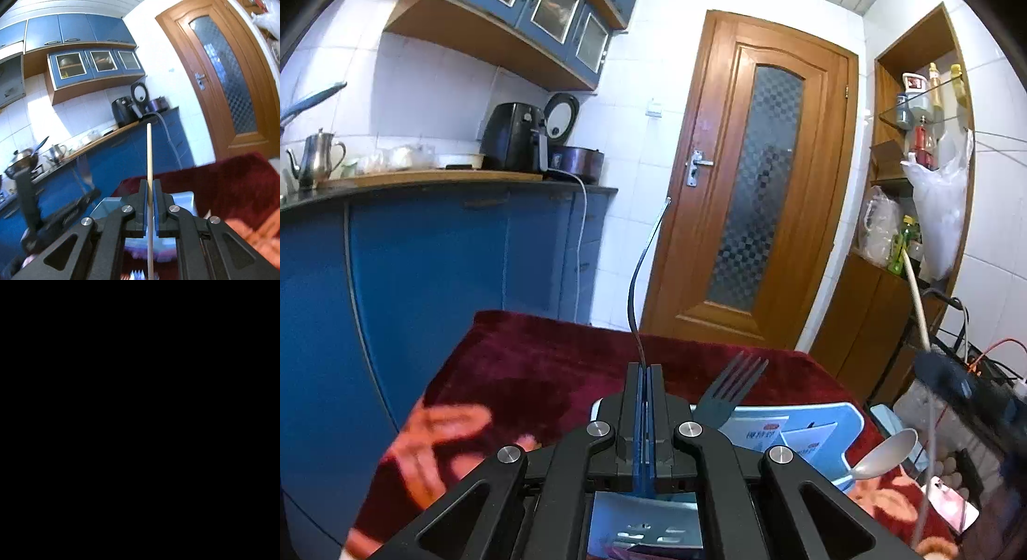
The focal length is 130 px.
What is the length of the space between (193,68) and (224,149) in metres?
0.92

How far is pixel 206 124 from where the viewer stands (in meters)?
1.30

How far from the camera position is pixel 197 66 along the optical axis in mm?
1082

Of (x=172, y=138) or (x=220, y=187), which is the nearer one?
(x=220, y=187)

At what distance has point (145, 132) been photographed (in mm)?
1080

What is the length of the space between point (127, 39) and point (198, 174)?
5.583ft

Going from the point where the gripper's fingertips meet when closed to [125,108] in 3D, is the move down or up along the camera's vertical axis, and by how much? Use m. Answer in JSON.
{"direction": "up", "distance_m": 0.341}

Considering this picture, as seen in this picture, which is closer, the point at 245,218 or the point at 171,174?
the point at 245,218

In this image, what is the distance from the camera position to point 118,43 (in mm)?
1205

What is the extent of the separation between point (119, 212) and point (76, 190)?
2.370ft

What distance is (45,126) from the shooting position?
994 mm

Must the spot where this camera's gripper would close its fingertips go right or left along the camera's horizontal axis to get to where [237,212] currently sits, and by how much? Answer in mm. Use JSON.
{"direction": "right", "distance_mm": 183}

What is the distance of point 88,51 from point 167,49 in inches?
33.02

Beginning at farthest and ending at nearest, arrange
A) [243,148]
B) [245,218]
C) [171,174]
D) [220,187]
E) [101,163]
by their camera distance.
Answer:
[243,148], [101,163], [171,174], [220,187], [245,218]

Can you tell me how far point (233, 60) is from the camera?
2.686ft

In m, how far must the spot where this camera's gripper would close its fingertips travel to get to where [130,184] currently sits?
0.43

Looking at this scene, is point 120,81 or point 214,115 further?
point 120,81

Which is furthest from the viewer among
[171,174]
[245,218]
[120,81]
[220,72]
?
[120,81]

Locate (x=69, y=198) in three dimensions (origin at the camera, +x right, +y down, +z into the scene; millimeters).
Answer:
(-406, 316, 617)

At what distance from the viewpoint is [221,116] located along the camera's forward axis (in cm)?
112.6

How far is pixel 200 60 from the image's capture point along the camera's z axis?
1.03 m

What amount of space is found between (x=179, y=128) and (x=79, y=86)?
112.1 cm

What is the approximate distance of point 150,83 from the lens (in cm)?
155.5

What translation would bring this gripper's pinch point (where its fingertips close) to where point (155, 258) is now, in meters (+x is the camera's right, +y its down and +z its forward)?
(0.014, 0.166, 0.038)

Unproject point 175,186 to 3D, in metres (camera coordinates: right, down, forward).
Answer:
(0.108, 0.145, 0.381)

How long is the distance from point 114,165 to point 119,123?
21.08 inches

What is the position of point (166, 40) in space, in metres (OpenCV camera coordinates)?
(0.266, -1.137, 1.162)
